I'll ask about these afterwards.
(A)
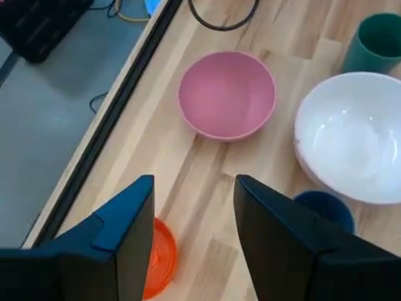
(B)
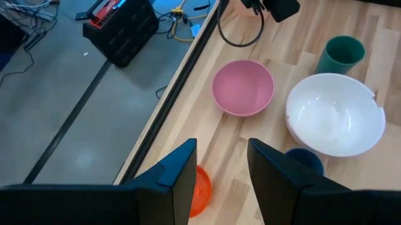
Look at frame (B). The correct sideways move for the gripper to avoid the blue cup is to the left.
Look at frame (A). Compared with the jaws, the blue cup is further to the right in the image.
